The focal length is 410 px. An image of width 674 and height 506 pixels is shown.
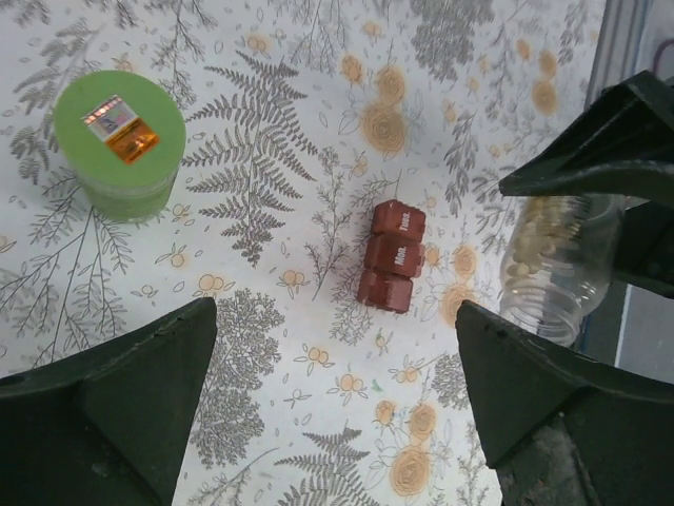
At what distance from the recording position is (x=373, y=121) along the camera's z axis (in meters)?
0.35

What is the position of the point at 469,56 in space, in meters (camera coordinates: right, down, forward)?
(0.130, -0.199, 0.404)

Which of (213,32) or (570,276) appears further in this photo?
(213,32)

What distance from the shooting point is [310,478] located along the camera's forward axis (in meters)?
0.30

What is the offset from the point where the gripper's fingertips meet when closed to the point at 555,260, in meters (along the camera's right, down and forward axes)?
(0.106, -0.017, 0.047)

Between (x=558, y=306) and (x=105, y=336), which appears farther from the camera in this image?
(x=105, y=336)

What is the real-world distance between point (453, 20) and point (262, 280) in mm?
316

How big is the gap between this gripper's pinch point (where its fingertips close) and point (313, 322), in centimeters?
16.8

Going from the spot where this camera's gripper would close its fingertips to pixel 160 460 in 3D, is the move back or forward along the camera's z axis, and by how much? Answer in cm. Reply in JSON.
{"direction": "back", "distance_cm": 4.4}

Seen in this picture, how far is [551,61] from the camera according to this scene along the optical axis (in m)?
0.46

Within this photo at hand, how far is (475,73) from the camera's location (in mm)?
406

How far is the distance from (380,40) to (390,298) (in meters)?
0.23

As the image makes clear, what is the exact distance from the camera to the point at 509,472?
4.04 inches

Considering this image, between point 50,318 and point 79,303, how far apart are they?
0.057 feet

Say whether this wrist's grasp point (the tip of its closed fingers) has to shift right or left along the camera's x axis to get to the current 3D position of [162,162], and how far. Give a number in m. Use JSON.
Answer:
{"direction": "left", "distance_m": 0.073}

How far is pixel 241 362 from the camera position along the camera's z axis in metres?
0.29

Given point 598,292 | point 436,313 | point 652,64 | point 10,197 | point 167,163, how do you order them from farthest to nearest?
point 652,64 → point 436,313 → point 10,197 → point 598,292 → point 167,163

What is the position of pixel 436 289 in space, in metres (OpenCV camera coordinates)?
(0.087, 0.029, 0.367)

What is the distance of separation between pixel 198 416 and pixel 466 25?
0.42m

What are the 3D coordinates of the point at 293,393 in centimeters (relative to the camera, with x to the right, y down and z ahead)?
(-3.3, 10.1, 30.2)

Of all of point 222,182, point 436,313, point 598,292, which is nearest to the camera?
point 598,292

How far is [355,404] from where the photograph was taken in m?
0.32

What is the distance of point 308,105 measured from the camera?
0.32 metres

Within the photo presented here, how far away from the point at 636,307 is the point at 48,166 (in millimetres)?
603

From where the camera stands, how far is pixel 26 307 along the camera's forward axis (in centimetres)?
23.6

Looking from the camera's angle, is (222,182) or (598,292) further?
(222,182)

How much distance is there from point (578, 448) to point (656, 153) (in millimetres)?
146
